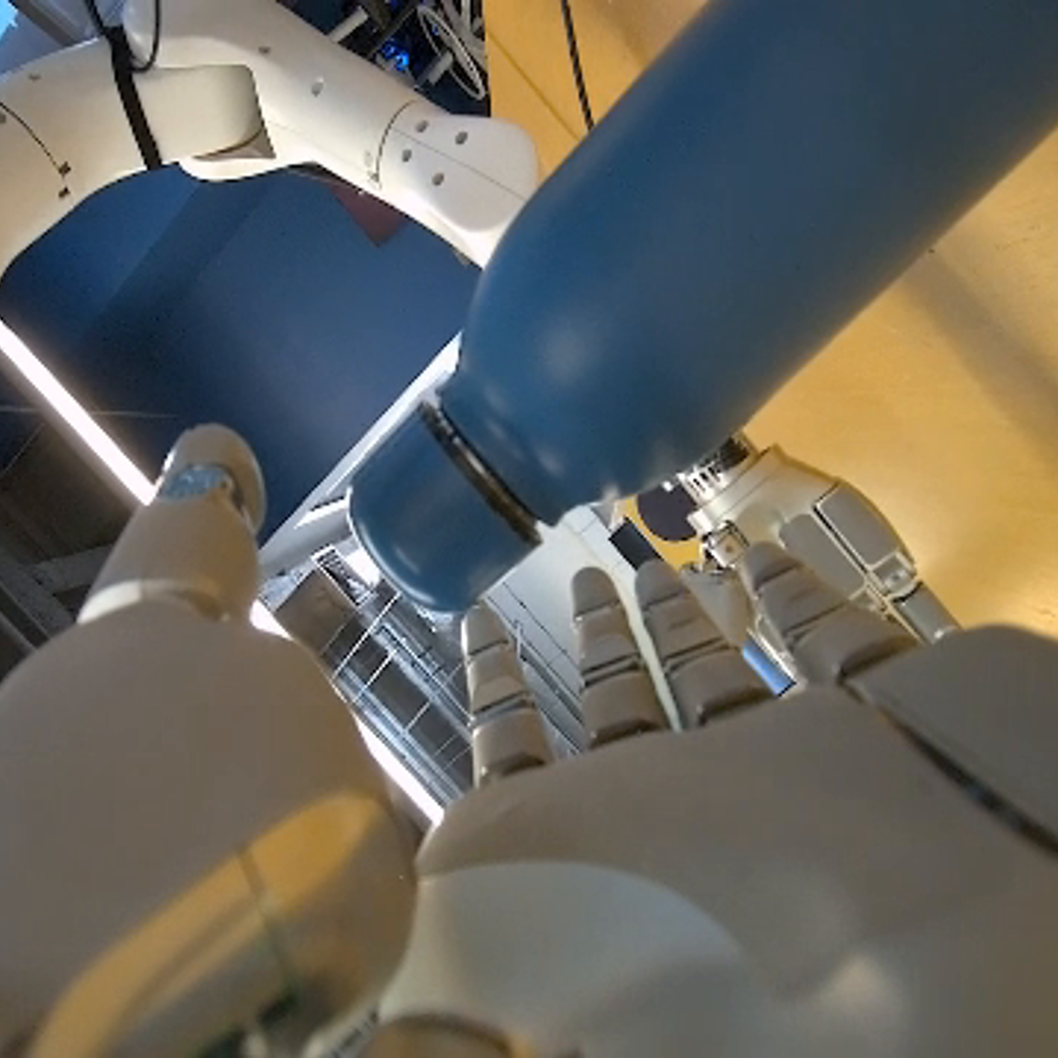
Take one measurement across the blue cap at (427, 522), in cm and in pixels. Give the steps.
Physical span ≈ 2.7 cm
Opposite edges: (378, 567), (472, 482)
Span in the image = √((472 − 378)² + (567 − 482)²) = 127 px
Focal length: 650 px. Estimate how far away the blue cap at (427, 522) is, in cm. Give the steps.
Depth = focal length × physical span ÷ span in the image = 650 × 2.7 ÷ 127 = 13.8 cm
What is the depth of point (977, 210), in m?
0.30
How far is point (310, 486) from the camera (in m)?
3.98
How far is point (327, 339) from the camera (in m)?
3.82
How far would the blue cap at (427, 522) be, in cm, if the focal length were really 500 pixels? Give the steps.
Depth = focal length × physical span ÷ span in the image = 500 × 2.7 ÷ 127 = 10.6 cm
